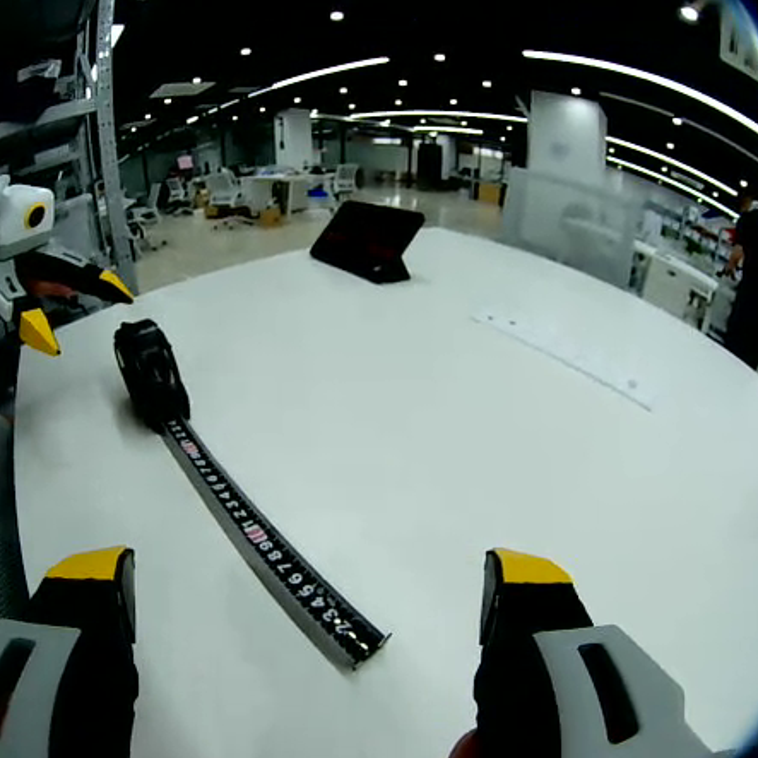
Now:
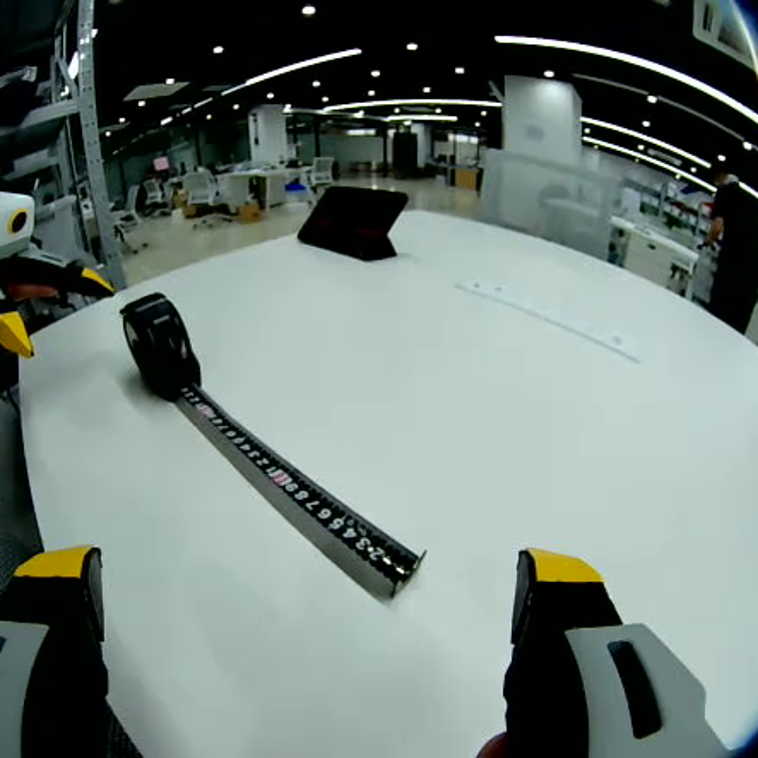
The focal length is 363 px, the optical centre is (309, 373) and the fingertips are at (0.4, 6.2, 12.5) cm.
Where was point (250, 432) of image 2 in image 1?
[231, 478]
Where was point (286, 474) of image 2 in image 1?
[262, 531]
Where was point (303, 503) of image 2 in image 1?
[275, 565]
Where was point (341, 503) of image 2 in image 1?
[313, 570]
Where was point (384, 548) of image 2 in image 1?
[351, 622]
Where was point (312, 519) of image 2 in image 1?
[281, 583]
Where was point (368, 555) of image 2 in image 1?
[334, 627]
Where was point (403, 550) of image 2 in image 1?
[370, 627]
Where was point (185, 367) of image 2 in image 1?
[173, 398]
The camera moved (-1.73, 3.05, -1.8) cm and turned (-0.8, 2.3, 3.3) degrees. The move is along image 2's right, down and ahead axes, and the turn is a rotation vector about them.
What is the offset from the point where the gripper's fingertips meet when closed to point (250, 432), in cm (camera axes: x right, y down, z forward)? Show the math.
Match in image 1: (231, 478)
Lens distortion: too large to triangulate
Depth ≈ 26.9 cm
Right of the camera = (x − centre x) × depth ÷ focal length = (250 − 309) × 26.9 ÷ 363 = -4.4 cm
Down from the camera = (y − centre y) × depth ÷ focal length = (432 − 373) × 26.9 ÷ 363 = 4.4 cm
From the fingertips = (right, down, depth) − fingertips = (-4.4, 4.4, 26.9) − (0.4, 6.2, 12.5) = (-4.8, -1.8, 14.4) cm
Between the fingers? no
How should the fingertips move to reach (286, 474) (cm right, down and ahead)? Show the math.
Match in image 1: (262, 531)
Lens distortion: too large to triangulate
Depth ≈ 22.7 cm
Right of the camera ≈ -1.5 cm
Down from the camera ≈ 6.5 cm
From the fingertips = (right, down, depth) − fingertips = (-1.5, 6.5, 22.7) − (0.4, 6.2, 12.5) = (-1.9, 0.3, 10.2) cm
Between the fingers? no
